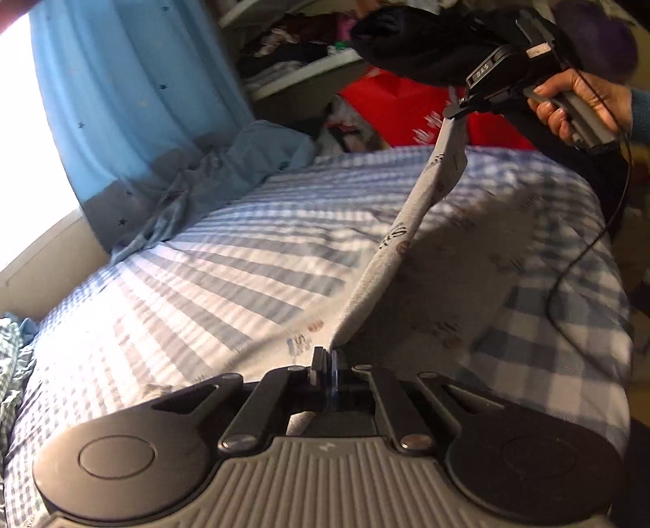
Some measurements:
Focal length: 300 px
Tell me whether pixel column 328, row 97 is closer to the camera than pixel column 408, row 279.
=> No.
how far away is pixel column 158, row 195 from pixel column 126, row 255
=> 14.7 inches.
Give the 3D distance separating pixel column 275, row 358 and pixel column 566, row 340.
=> 10.8 inches.
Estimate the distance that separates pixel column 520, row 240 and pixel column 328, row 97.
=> 51.1 inches.
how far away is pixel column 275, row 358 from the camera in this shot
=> 11.6 inches.
